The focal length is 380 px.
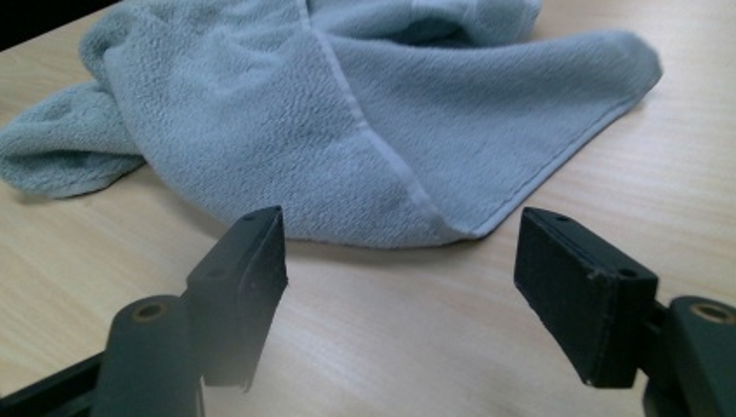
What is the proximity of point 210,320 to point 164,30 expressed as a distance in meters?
0.25

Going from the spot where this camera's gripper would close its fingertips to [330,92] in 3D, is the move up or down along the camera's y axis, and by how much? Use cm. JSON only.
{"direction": "up", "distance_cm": 6.2}

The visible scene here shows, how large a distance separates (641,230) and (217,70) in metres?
0.24

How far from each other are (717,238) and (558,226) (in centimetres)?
11.6

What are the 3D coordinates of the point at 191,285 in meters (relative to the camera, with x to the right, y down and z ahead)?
(-0.032, 0.014, 0.068)

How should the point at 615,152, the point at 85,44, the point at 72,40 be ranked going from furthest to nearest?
the point at 72,40, the point at 85,44, the point at 615,152

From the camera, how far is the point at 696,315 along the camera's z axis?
60 mm

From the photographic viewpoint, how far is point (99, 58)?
0.822ft

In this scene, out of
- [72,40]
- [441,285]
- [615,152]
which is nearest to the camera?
[441,285]

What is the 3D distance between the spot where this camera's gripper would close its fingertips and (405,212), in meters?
0.05

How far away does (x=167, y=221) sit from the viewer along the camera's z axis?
202 millimetres

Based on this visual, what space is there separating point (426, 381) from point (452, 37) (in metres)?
0.24

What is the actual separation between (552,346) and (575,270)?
6.9cm

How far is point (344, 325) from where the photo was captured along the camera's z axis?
0.479 ft

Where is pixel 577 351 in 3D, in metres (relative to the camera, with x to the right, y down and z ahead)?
(0.043, 0.029, 0.076)

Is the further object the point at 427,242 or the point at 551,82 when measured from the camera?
the point at 551,82

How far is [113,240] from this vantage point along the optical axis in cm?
19.8

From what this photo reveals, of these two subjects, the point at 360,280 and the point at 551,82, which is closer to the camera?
the point at 360,280

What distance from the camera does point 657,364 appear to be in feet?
0.21

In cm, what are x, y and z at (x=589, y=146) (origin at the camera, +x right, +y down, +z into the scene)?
(11.8, -3.3, 20.0)

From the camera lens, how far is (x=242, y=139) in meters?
0.18

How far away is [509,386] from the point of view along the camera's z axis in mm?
123

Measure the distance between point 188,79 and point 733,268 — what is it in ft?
0.92

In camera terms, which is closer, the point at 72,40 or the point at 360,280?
the point at 360,280

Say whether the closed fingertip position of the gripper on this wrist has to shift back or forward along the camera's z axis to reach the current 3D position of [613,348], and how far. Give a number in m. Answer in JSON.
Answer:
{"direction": "back", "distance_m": 0.044}

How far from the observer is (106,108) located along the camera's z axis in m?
0.23

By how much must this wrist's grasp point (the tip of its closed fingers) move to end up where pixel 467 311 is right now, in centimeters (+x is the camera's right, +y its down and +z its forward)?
(2.9, 3.3, 3.0)
